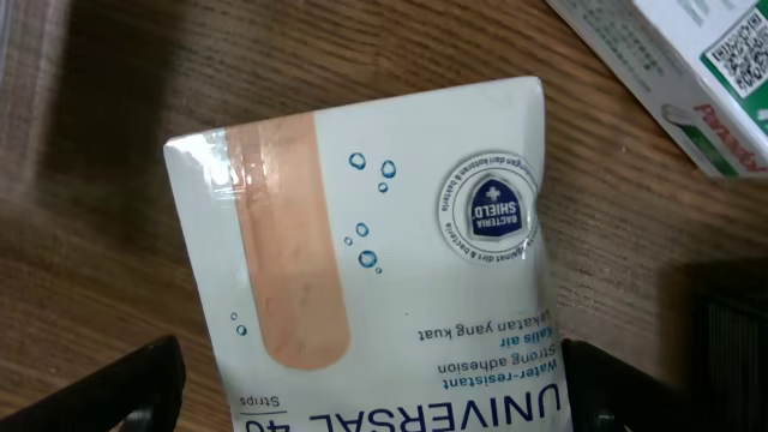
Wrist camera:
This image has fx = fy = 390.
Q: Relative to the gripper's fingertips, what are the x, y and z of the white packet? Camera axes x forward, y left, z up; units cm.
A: (-1.6, 0.5, 3.7)
